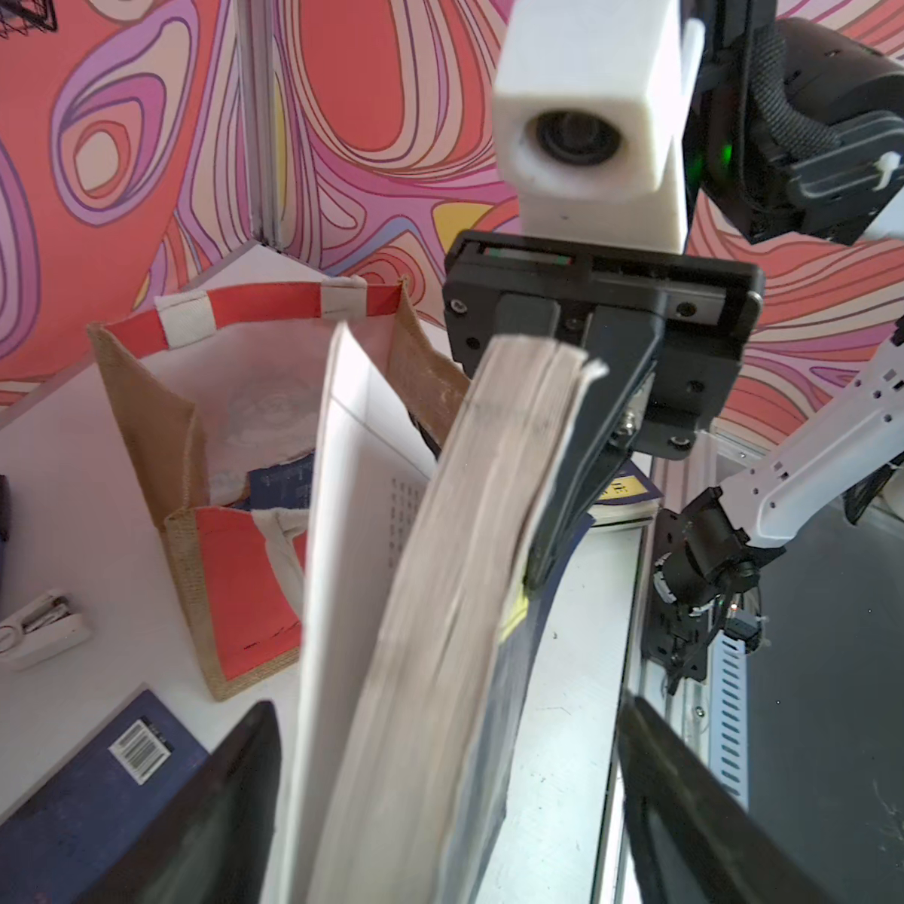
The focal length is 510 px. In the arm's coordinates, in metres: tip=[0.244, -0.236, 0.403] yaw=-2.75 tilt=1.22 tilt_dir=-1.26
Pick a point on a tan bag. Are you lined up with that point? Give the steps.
Tan bag: at (200, 441)
Where the gripper would land if lowered straight down: (333, 883)
Gap right in the image ≈ -0.124 m
Gap up in the image ≈ 0.189 m
Image right, in the arm's axes = (cos(yaw), sin(yaw)) = (cos(-2.75), sin(-2.75)) = (-0.924, -0.382)
Image up, in the arm's axes = (-sin(yaw), cos(yaw)) = (0.382, -0.924)
Move = gap right · image right + gap up · image up = -0.124 · (-0.924, -0.382) + 0.189 · (0.382, -0.924) = (0.187, -0.127) m
Target = tip + move = (0.244, -0.236) + (0.187, -0.127) = (0.431, -0.363) m
Distance to move = √(0.187² + (-0.127)²) = 0.226 m
Lined up (within 0.02 m)? 0.226 ≥ 0.02, so no
